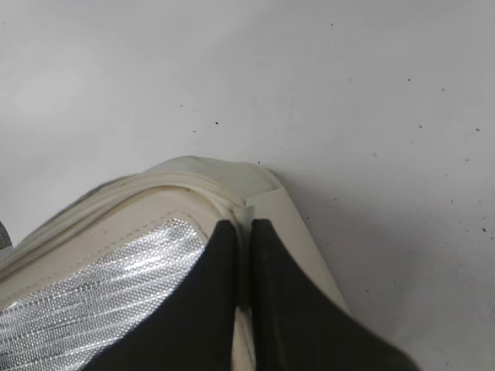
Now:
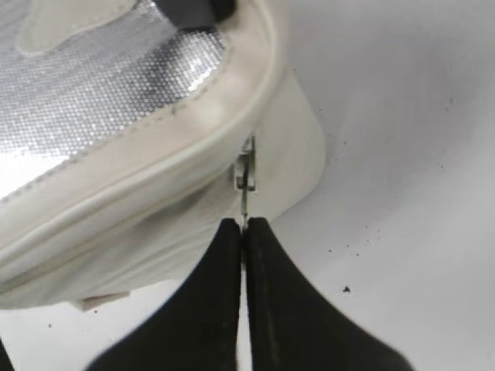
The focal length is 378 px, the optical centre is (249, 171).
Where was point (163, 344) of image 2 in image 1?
on the gripper
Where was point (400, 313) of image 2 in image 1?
out of view
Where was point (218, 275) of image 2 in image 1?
on the gripper
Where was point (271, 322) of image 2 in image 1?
on the gripper
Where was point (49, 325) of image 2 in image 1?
out of view
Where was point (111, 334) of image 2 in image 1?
out of view
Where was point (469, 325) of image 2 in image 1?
out of view
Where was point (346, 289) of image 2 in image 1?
out of view
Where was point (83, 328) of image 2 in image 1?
out of view
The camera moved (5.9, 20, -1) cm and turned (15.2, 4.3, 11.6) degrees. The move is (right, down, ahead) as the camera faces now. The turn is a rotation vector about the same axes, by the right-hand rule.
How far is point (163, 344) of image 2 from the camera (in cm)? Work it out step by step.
In image 1: it moves with the camera, so can't triangulate
Depth ≈ 6.1 cm
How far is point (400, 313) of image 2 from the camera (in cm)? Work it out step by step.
In image 1: out of view, so can't triangulate
Depth ≈ 17.7 cm
